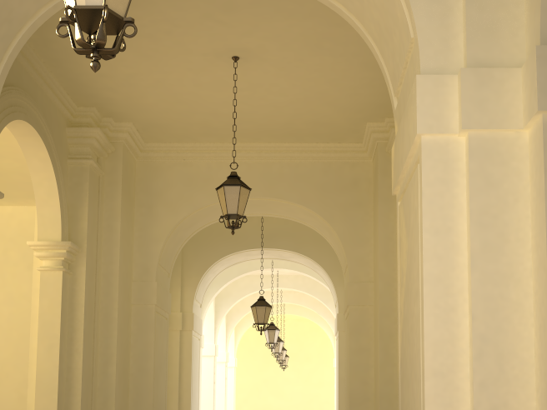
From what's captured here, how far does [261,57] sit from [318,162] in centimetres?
367

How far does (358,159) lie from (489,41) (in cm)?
883

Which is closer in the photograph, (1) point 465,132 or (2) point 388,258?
(1) point 465,132

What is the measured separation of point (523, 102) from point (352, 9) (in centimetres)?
219

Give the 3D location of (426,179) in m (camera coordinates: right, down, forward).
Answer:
(1.05, -0.17, 5.07)

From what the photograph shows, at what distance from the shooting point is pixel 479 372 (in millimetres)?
4602

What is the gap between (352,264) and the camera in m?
13.5

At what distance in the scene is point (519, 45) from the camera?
5195 millimetres

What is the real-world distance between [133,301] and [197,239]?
5063 mm

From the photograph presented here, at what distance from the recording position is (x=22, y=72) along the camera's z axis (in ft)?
34.9

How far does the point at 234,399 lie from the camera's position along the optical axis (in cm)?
3352

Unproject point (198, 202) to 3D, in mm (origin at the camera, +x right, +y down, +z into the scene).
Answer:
(-1398, -35, 13992)

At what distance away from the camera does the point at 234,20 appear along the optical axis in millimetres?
9847

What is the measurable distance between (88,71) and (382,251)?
5.46 m

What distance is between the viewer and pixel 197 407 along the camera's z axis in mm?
18323

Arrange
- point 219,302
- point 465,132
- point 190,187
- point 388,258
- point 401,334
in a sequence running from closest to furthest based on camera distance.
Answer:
point 465,132 → point 401,334 → point 388,258 → point 190,187 → point 219,302

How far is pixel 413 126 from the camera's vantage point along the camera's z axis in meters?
5.33

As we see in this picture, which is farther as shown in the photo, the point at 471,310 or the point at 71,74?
the point at 71,74

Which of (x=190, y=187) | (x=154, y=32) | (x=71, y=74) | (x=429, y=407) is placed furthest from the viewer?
(x=190, y=187)

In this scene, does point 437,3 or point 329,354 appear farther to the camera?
point 329,354

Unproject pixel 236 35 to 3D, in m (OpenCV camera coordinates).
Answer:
(-0.48, -2.20, 10.22)

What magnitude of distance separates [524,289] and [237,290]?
22.8 meters

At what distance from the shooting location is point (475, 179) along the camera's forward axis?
4.96 m
